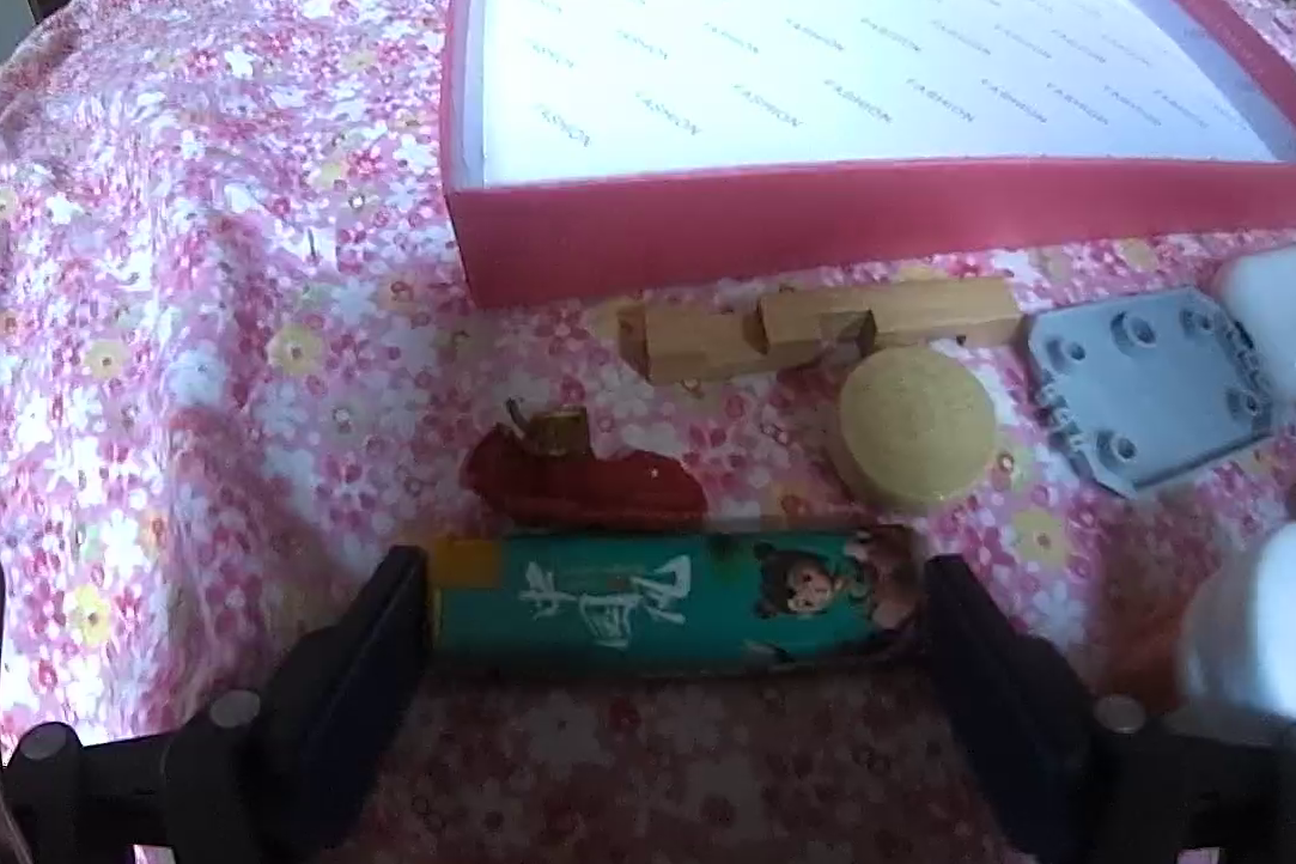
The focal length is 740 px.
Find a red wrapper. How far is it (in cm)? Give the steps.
Position in the image: (582, 478)
Edges: (464, 459), (700, 484)
Size in pixels = √((700 - 464)² + (484 - 459)²) = 237 px
Real size ≈ 4.1 cm
Depth = focal length · real size / size in pixels = 740 · 4.1 / 237 = 12.8 cm
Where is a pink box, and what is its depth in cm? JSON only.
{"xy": [884, 231], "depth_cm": 14.6}
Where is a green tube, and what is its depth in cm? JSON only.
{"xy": [665, 601], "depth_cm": 10.6}
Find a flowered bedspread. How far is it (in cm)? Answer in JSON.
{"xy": [104, 292], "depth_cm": 14.7}
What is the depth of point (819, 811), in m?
0.10
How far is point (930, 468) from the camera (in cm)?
11.9
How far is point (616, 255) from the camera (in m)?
0.14
